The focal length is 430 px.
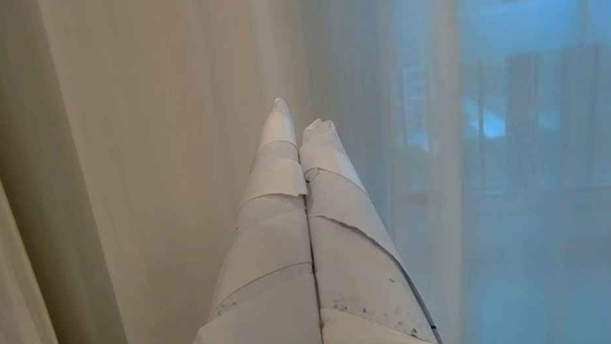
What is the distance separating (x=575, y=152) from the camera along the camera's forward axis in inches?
21.59

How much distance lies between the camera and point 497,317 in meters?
0.63

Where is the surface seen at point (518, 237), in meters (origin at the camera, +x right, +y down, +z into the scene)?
(0.278, 0.087, 0.594)

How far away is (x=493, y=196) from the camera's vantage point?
57.4 centimetres

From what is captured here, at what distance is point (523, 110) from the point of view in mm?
533

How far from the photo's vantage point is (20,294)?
513 millimetres

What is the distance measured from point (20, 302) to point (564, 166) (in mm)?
707

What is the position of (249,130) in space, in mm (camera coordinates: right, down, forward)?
(-72, -52, 536)

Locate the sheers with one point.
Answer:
(182, 92)

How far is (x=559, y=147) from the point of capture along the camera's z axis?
547 mm

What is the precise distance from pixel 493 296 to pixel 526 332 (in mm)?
80

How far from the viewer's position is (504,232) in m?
0.59

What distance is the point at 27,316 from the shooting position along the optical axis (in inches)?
20.61
